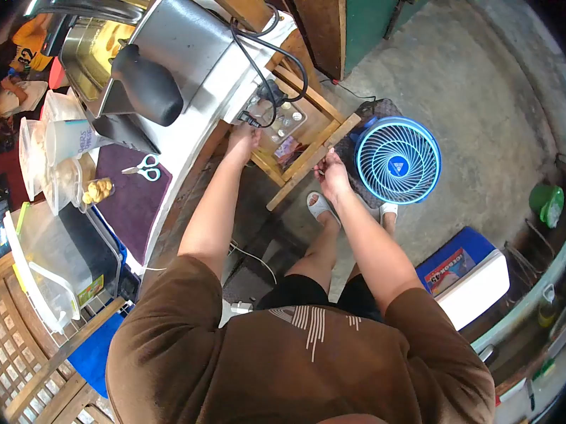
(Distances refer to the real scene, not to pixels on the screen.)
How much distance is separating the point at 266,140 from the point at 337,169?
0.23 metres

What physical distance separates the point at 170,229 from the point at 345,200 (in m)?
0.43

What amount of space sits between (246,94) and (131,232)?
0.41 metres

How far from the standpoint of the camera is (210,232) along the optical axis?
36.7cm

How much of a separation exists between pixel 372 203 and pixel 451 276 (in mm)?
730

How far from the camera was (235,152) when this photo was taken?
41.1cm

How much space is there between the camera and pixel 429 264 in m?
1.15

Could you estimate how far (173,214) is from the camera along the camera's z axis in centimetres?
46.1

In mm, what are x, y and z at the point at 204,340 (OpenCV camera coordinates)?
(-77, 127, 178)

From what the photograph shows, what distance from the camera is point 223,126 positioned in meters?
0.36

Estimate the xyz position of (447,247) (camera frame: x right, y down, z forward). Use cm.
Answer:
(115.8, 23.2, 119.0)

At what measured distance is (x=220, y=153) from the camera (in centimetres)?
45.6

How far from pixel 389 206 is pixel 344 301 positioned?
0.65 meters

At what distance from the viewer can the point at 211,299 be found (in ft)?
0.86

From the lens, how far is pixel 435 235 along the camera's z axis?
1.12m

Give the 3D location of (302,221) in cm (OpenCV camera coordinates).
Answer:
(10.7, 5.4, 120.8)

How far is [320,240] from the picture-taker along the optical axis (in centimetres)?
99.5
